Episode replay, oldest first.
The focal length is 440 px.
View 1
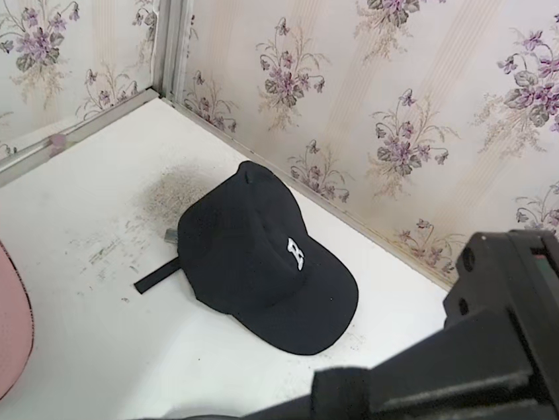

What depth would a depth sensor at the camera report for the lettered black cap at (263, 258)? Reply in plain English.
From the lens, the lettered black cap at (263, 258) is about 19.8 inches away.
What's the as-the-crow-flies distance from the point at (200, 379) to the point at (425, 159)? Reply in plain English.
The point at (200, 379) and the point at (425, 159) sit about 16.8 inches from each other.
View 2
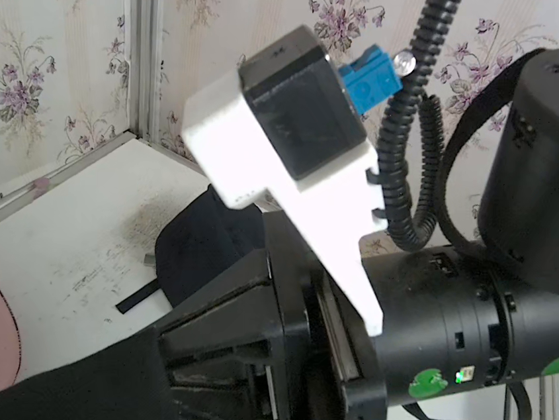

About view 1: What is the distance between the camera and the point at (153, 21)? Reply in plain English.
Seen from the camera, the point at (153, 21) lies at a depth of 28.8 inches.
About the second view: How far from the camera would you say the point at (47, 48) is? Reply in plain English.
The estimated depth of the point at (47, 48) from the camera is 25.4 inches.
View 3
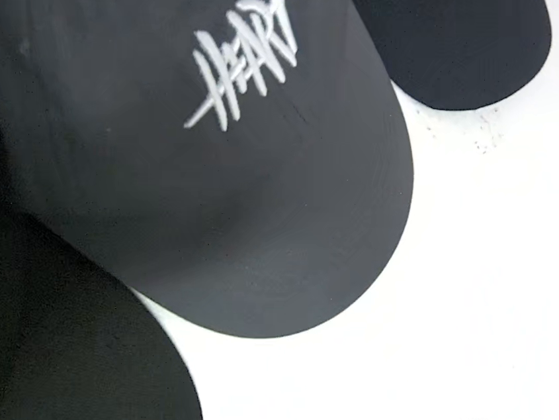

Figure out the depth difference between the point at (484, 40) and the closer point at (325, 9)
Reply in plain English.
In this image, the point at (484, 40) is behind the point at (325, 9) by roughly 3.2 inches.
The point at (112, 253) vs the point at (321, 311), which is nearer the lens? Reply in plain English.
Of the point at (112, 253) and the point at (321, 311), the camera is closer to the point at (112, 253).
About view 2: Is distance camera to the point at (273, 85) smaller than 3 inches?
no
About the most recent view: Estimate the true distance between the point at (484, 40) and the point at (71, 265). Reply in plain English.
A straight line from the point at (484, 40) to the point at (71, 265) would be 9.9 inches long.
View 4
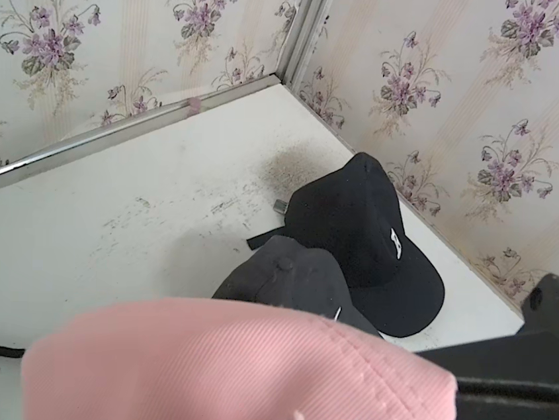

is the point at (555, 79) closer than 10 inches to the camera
no
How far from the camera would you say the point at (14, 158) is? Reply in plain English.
The camera's distance to the point at (14, 158) comes out to 22.6 inches.
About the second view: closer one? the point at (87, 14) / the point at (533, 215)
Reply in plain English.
Between the point at (87, 14) and the point at (533, 215), the lens is nearest to the point at (533, 215).
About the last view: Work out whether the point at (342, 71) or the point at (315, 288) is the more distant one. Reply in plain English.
Comparing the point at (315, 288) and the point at (342, 71), the more distant object is the point at (342, 71).
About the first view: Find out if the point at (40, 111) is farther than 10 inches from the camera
yes
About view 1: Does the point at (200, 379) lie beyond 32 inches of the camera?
no
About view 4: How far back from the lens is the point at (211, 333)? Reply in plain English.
The point at (211, 333) appears at a camera distance of 4.7 inches.
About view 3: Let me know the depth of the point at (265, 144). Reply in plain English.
The picture puts the point at (265, 144) at a depth of 6.9 inches.
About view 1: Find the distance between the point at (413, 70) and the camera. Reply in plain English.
In camera coordinates, the point at (413, 70) has a depth of 23.8 inches.
